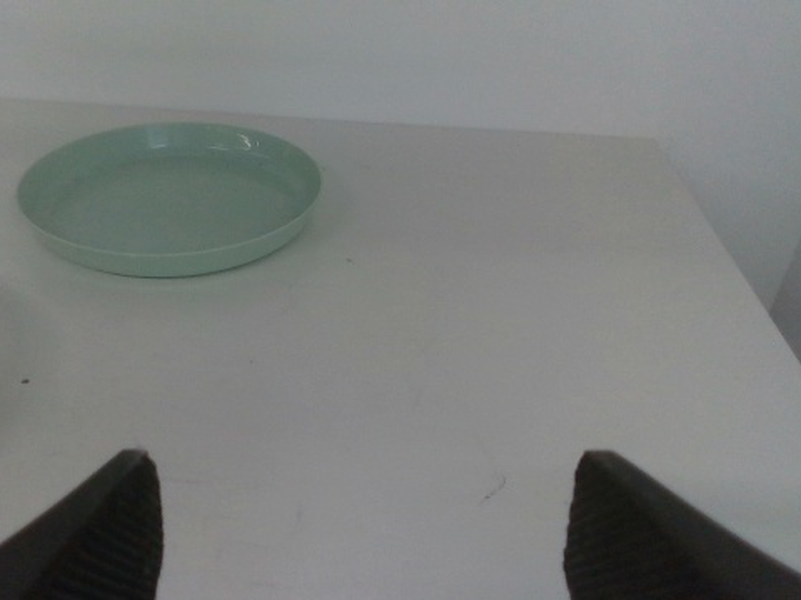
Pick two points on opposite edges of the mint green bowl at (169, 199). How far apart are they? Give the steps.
Real size: about 17.6 cm
Edges: (19, 200), (314, 200)
Size in pixels = 314 - 19 = 295 px
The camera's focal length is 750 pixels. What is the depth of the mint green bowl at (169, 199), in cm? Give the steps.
Distance = focal length * real size / size in pixels = 750 * 17.6 / 295 = 44.7 cm
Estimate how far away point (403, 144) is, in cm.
58.0
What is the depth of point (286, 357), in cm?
36.5
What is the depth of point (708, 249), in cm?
46.4
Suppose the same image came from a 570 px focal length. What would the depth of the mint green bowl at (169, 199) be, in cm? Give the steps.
Distance = focal length * real size / size in pixels = 570 * 17.6 / 295 = 34.0 cm
